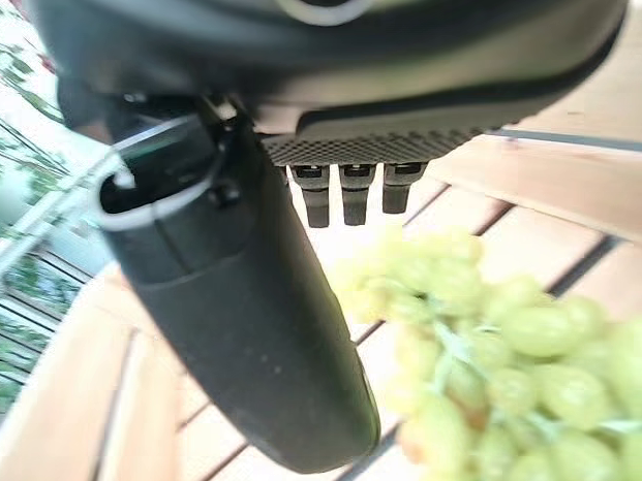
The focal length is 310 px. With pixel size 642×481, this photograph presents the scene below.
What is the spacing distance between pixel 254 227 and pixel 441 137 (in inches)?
1.82

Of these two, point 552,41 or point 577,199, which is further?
point 577,199

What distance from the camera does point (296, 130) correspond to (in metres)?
0.064

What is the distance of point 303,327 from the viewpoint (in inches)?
2.67

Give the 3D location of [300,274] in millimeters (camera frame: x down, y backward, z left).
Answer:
(7, -66, 5)

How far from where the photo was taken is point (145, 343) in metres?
0.352

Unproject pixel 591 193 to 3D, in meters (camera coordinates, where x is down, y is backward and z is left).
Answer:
(-0.026, -0.169, -0.147)

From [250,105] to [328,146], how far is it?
2.6 centimetres

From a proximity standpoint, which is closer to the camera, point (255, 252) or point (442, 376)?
point (255, 252)

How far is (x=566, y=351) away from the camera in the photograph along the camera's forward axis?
0.102 metres

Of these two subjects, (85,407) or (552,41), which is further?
(85,407)

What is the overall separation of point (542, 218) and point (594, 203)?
0.098ft

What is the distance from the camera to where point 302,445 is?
82mm

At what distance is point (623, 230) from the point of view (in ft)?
0.515

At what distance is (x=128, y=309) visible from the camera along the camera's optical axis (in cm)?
34.1

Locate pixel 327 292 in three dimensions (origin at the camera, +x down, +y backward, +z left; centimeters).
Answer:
(1.3, -7.5, -0.1)

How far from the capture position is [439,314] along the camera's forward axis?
0.436 ft

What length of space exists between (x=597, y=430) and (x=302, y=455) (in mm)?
87

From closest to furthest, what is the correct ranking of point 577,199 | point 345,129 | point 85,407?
1. point 345,129
2. point 577,199
3. point 85,407

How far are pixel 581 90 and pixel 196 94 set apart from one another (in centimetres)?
33.5

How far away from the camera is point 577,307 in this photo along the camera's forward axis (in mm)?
101

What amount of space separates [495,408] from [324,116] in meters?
0.113

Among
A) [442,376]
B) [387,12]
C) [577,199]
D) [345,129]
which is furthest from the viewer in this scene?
[577,199]
